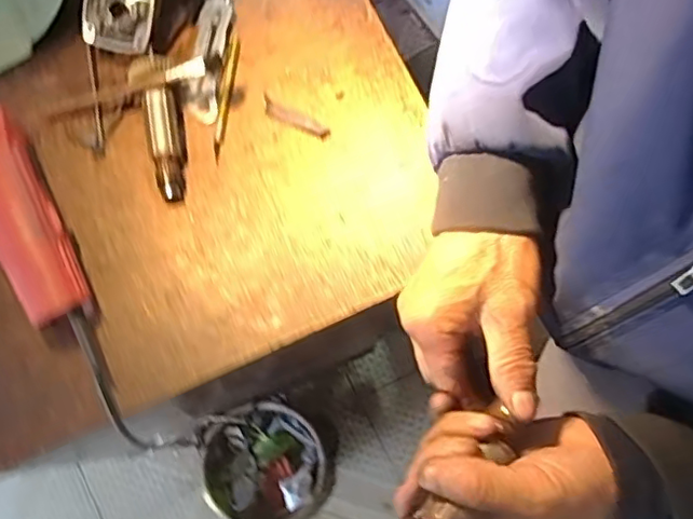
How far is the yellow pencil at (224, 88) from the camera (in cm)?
61.7
